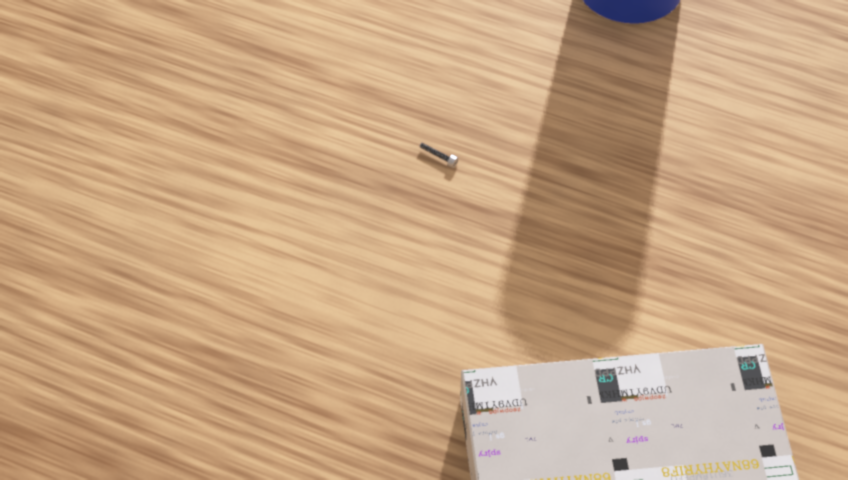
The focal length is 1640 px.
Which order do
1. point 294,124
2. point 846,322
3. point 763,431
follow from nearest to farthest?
1. point 763,431
2. point 846,322
3. point 294,124

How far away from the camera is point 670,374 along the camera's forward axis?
0.660m

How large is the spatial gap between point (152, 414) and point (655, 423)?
0.205 meters

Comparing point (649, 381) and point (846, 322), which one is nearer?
point (649, 381)

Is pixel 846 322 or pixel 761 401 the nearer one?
pixel 761 401

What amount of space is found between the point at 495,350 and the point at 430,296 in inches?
1.52

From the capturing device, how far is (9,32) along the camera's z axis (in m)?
0.797

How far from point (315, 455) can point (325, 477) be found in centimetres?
1.1

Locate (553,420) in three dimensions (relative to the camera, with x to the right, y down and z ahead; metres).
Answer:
(0.051, 0.071, 0.647)

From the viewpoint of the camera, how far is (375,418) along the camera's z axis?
0.675 m

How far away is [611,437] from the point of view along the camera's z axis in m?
0.643

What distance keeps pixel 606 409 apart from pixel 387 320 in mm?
107

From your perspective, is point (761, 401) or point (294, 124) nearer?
point (761, 401)

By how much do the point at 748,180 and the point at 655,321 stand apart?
0.091 meters

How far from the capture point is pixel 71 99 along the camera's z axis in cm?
77.3

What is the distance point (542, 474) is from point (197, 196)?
213 millimetres

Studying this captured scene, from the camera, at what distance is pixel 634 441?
0.642m

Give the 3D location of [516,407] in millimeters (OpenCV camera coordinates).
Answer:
(37, 66, 651)

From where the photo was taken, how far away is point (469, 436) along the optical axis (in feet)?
2.128

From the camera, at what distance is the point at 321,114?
0.769 m

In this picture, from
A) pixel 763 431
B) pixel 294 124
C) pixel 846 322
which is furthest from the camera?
pixel 294 124

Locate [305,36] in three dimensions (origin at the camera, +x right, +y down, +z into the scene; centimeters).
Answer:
(-5.8, -9.9, 79.8)

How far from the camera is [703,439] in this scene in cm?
64.3
